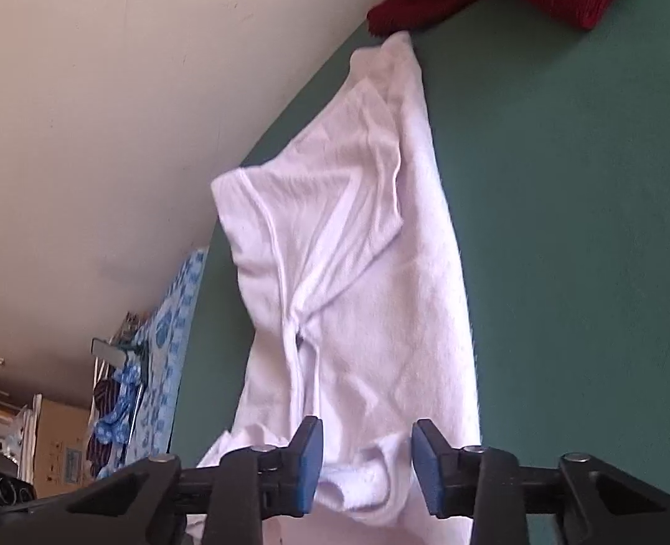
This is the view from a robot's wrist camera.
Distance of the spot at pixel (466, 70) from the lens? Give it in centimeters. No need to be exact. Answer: 32
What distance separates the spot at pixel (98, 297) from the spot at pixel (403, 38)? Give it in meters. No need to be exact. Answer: 0.98
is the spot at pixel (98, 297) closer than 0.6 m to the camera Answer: Nope
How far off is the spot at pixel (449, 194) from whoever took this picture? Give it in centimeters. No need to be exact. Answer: 28
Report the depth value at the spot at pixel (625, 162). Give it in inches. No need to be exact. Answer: 7
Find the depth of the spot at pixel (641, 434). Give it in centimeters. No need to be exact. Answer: 14
